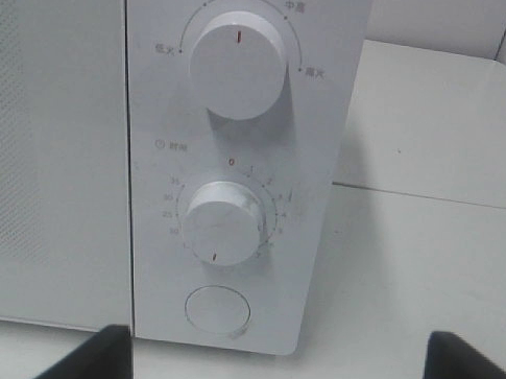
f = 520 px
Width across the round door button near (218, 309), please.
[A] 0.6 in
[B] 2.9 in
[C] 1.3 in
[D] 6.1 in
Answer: C
